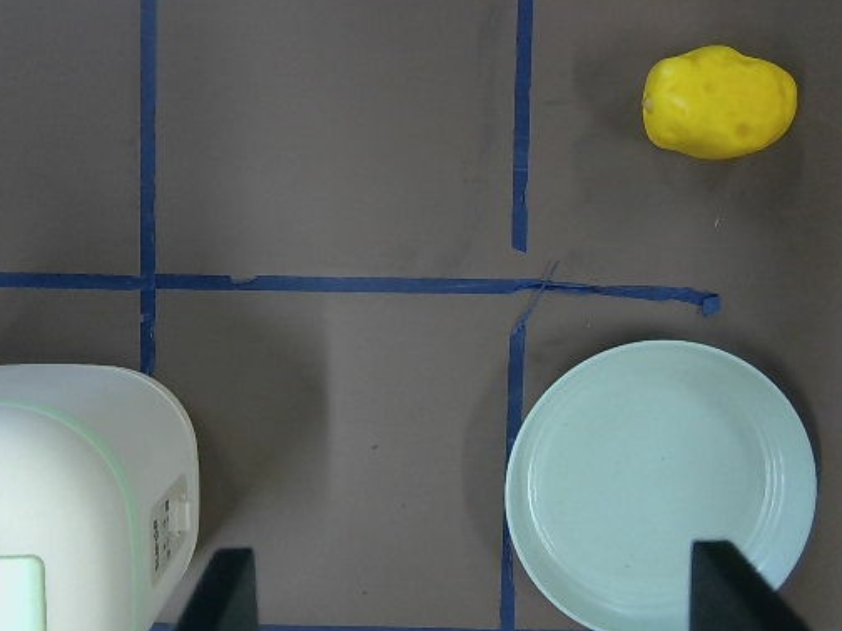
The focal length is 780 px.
For alignment with the pale green button near <15, 605>, would you move the gripper left or right?
(A) left (B) right
Answer: A
Determine the vertical component, in the gripper camera image, of the pale green button near <15, 605>'s offset from the gripper's pointing line.
(A) 9.9 centimetres down (B) 9.9 centimetres up
Answer: A
Would a 8.7 centimetres advance of the TCP along its approach vector fall short of the pale green button near <15, 605>?
(A) Yes (B) No
Answer: A
